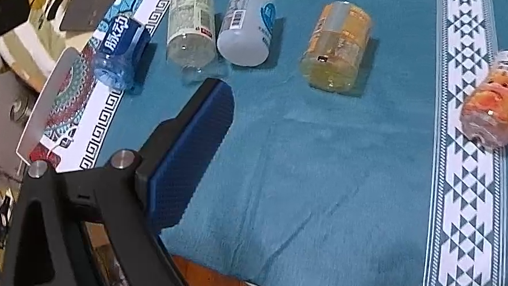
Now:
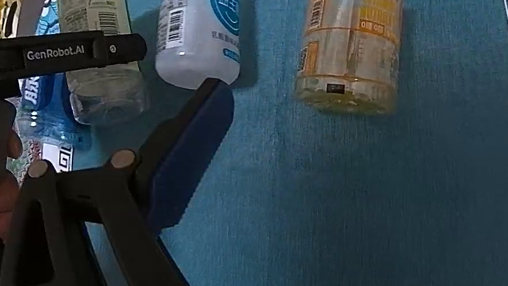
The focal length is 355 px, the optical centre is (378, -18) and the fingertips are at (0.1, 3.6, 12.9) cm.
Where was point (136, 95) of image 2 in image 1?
[208, 53]
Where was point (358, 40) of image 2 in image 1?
[341, 39]
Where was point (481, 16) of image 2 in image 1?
[420, 50]
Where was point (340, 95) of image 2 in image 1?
[325, 66]
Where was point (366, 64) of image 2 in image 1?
[343, 52]
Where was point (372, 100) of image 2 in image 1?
[343, 77]
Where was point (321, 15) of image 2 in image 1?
[323, 25]
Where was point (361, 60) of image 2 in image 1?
[340, 49]
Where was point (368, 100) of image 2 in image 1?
[340, 77]
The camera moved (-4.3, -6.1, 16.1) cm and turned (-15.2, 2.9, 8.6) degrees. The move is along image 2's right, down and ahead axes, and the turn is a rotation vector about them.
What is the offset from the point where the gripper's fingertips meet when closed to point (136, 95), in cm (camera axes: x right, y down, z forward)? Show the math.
In image 1: (208, 53)
Lens distortion: large, but it has little effect on this depth
Without the rotation = (208, 53) rotated by (15.2, -2.9, -8.6) degrees = (196, -15)
Parallax in y = -15 - 95 = -110 px
Pixels from centre = -15 - (-18) = 3 px
Depth = (focal length * move down - pixels from centre * move ahead) / parallax = (355 * (-6.1) - 3 * 16.1) / (-110) = (-2165.5 - 48.3) / (-110) = -2213.8 / (-110) = 20.1 cm
Right of the camera: about -17.3 cm
Down from the camera: about 8.1 cm
From the fingertips = (right, down, depth) - fingertips = (-17.3, 8.1, 20.1) - (0.1, 3.6, 12.9) = (-17.4, 4.5, 7.2) cm
Between the fingers? no
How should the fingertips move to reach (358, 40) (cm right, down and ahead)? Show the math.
In image 1: (341, 39)
Lens distortion: small
Without the rotation = (341, 39) rotated by (15.2, -2.9, -8.6) degrees = (325, -49)
Parallax in y = -49 - 40 = -89 px
Pixels from centre = -49 - (-18) = -31 px
Depth = (focal length * move down - pixels from centre * move ahead) / parallax = (355 * (-6.1) - (-31) * 16.1) / (-89) = (-2165.5 - (-499.1)) / (-89) = -1666.4 / (-89) = 18.7 cm
Right of the camera = (x - centre x) * depth / focal length = (358 - 378) * 18.7 / 355 = -1.1 cm
Down from the camera = (y - centre y) * depth / focal length = (40 - (-18)) * 18.7 / 355 = 3.1 cm
From the fingertips = (right, down, depth) - fingertips = (-1.1, 3.1, 18.7) - (0.1, 3.6, 12.9) = (-1.2, -0.5, 5.8) cm
Between the fingers? no
